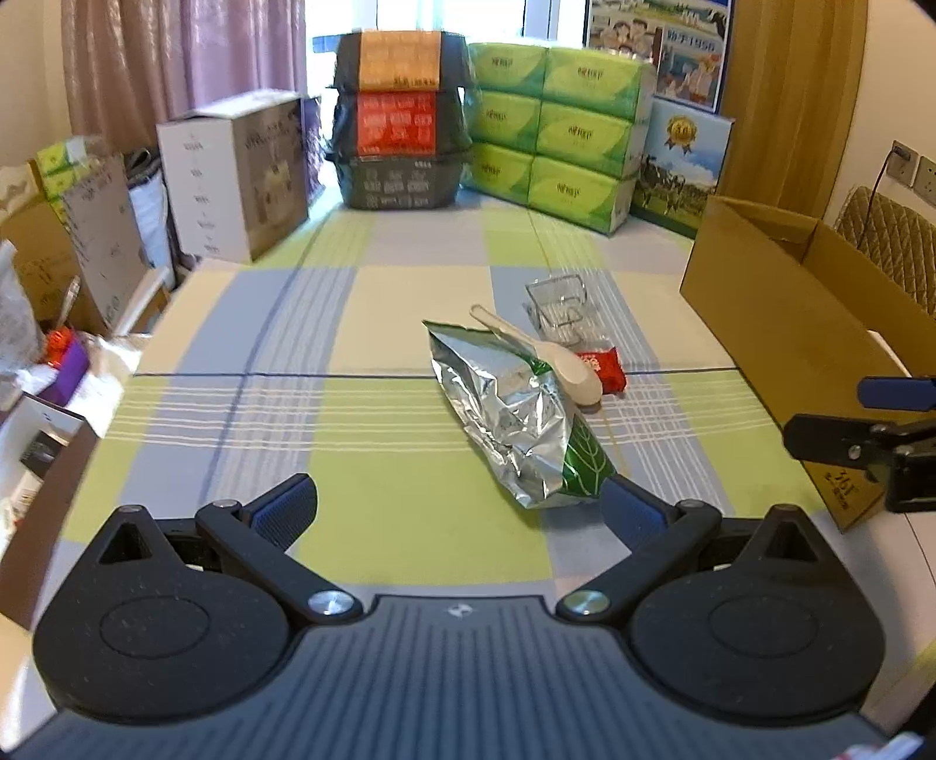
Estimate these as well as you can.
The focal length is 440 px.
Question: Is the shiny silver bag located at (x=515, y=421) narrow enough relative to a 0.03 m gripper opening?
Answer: No

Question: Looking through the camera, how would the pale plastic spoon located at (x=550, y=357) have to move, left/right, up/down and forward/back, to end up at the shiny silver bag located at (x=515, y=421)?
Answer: Left 0.035 m, down 0.043 m and back 0.061 m

